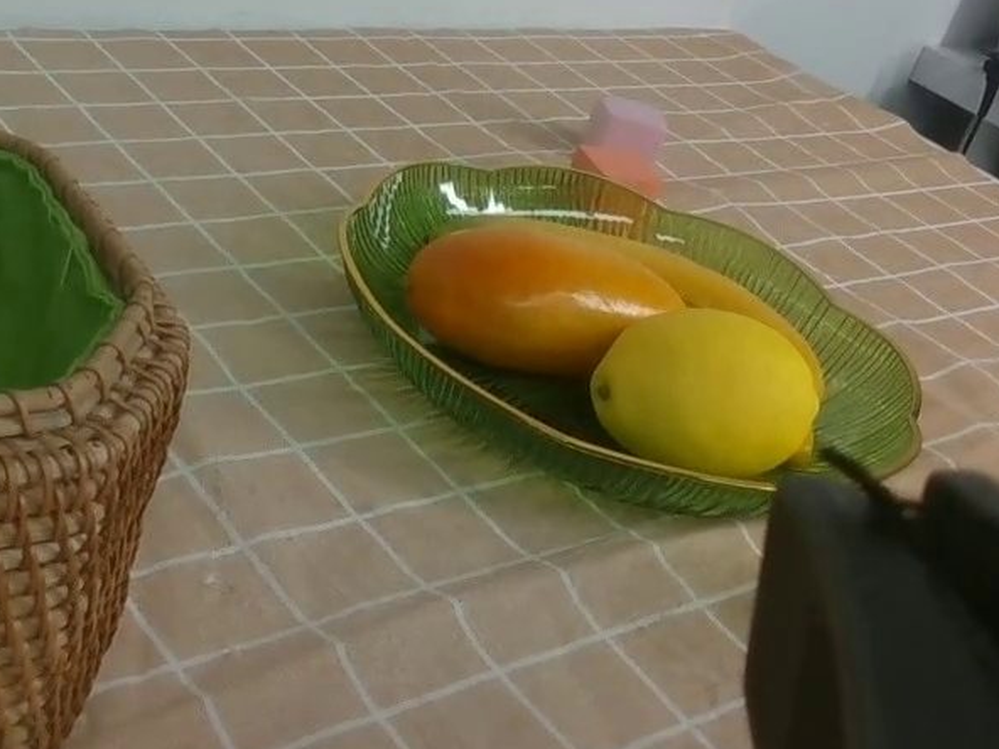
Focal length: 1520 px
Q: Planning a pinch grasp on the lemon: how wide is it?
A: 8.0 cm, roughly.
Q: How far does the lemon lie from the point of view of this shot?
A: 55.3 cm from the camera.
